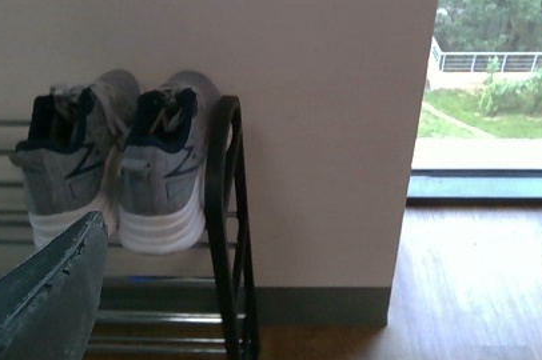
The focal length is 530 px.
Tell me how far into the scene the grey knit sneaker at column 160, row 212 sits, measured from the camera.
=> 46.3 cm
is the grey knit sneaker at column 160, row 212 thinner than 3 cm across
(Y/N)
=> N
